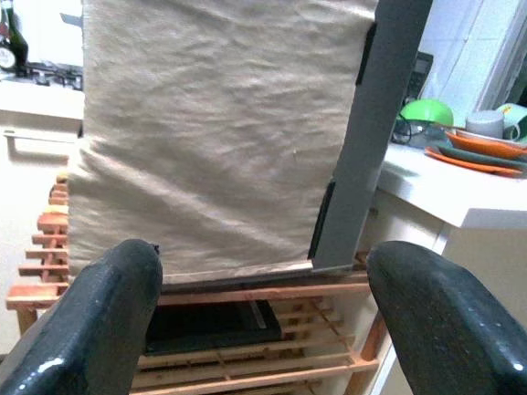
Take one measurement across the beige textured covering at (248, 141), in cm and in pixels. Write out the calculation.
Physical span ~ 28.4 cm
Edges: (83, 141), (342, 141)
Apparent span = 342 - 83 = 259 px
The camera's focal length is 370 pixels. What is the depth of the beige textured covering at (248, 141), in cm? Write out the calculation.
Distance = focal length * physical span / apparent span = 370 * 28.4 / 259 = 40.6 cm
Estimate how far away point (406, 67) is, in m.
0.412
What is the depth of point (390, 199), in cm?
59.5
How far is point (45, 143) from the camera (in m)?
0.815
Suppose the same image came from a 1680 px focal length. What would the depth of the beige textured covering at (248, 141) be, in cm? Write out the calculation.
Distance = focal length * physical span / apparent span = 1680 * 28.4 / 259 = 184.2 cm
